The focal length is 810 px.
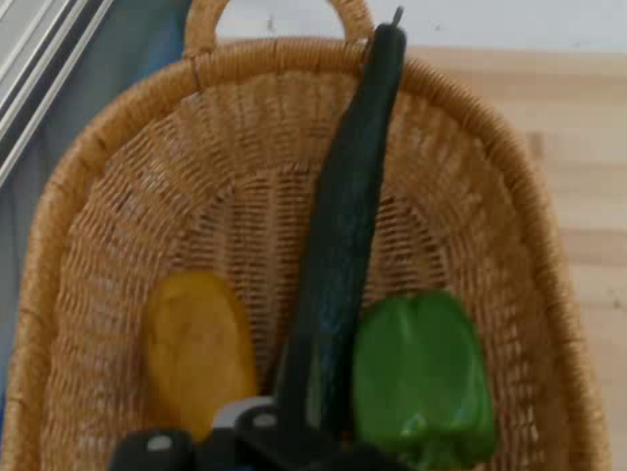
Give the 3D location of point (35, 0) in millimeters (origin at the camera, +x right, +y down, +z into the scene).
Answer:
(-216, -183, 645)

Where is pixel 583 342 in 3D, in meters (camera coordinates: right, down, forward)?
(0.123, 0.049, 0.372)

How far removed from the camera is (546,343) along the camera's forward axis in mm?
390

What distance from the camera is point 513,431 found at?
0.397 metres

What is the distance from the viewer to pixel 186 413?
37.7 cm

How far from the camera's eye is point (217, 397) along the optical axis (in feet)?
1.247

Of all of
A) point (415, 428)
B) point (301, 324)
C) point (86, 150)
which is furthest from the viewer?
point (86, 150)

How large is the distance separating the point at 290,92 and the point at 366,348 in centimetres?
17.7

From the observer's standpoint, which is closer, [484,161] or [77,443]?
[77,443]

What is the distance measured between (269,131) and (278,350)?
139 millimetres

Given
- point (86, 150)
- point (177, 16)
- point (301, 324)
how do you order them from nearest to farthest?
point (301, 324)
point (86, 150)
point (177, 16)

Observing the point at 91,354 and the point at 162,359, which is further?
the point at 91,354

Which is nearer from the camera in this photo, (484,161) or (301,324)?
(301,324)

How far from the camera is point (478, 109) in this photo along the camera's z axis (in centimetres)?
43.6

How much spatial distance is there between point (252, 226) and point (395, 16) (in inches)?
8.50

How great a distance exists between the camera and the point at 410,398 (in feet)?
1.200

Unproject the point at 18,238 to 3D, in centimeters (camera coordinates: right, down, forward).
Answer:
(-25.8, 0.2, 73.0)

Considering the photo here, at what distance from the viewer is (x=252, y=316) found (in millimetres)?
457

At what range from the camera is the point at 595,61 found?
554 mm

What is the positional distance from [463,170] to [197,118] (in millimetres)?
159

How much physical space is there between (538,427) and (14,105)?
0.433m

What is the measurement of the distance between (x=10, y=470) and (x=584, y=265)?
12.69 inches

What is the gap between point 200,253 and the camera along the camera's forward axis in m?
0.478
